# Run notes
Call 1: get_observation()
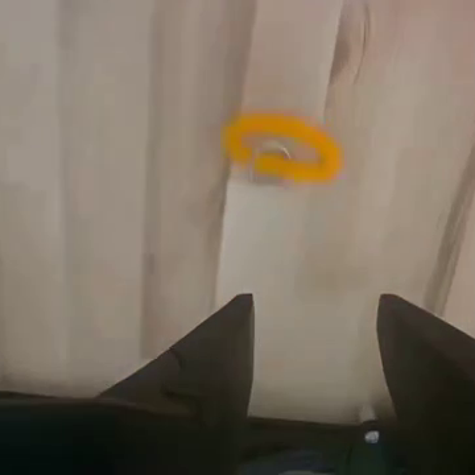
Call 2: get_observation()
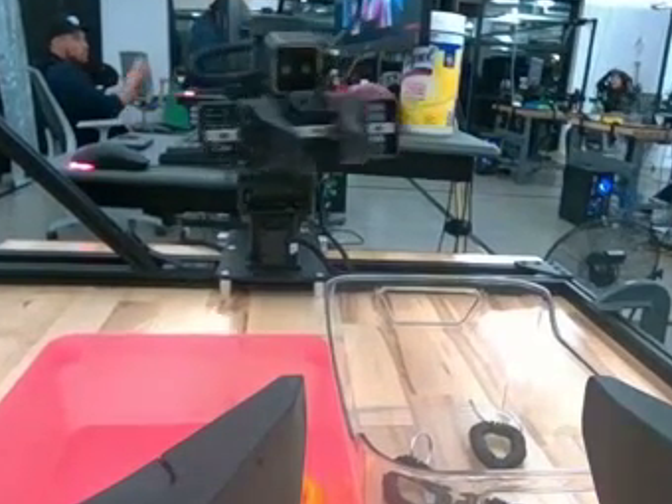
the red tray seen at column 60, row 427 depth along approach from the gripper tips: 26.7 cm
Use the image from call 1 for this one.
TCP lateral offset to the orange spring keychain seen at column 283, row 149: 0.9 cm left
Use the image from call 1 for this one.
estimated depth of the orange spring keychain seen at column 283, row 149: 23.5 cm
